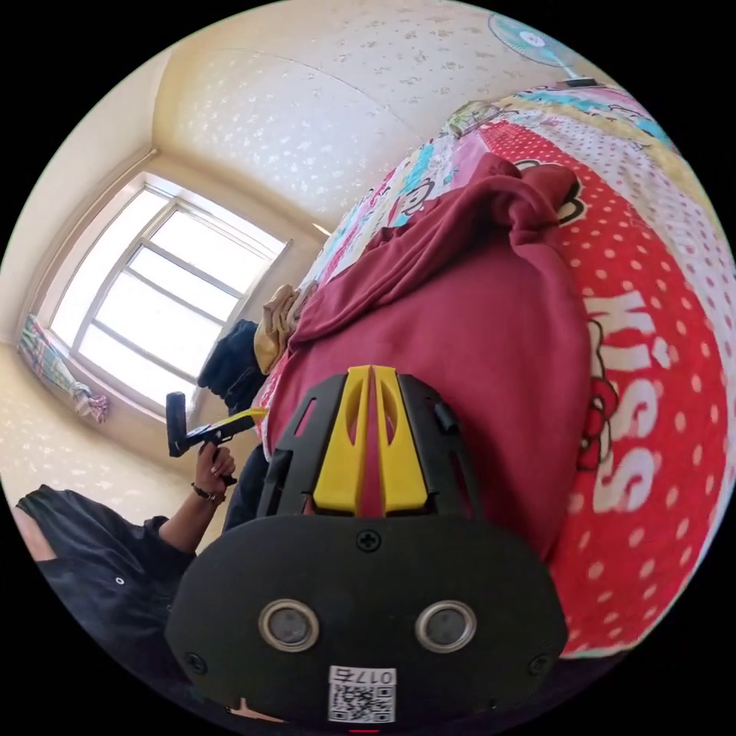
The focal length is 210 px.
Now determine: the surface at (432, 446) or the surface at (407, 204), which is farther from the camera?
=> The surface at (407, 204) is more distant.
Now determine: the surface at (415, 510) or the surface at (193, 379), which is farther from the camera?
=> The surface at (193, 379) is more distant.
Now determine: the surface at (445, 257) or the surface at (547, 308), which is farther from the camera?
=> The surface at (445, 257) is more distant.
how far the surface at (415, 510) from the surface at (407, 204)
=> Best guess: 591 mm.
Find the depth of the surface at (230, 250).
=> I'd estimate 1482 mm.
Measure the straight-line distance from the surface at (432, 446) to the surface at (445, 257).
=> Roughly 184 mm in a straight line.
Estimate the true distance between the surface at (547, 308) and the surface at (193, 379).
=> approx 1898 mm
